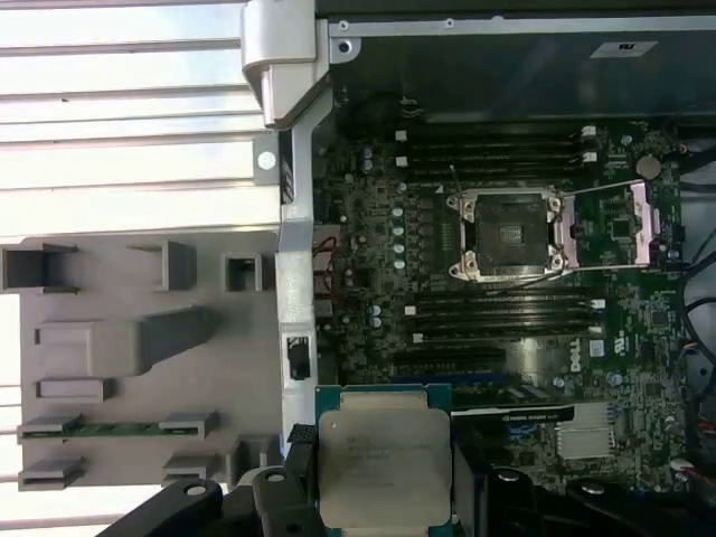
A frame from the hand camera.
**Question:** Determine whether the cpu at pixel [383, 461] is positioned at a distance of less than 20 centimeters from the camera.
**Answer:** Yes.

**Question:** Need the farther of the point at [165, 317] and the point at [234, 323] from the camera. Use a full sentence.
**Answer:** As for the point at [165, 317] and the point at [234, 323], the farther away is the point at [234, 323].

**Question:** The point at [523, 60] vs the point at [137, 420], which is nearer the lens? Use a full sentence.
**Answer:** Weighing the point at [523, 60] against the point at [137, 420] for camera distance, the nearer is the point at [523, 60].

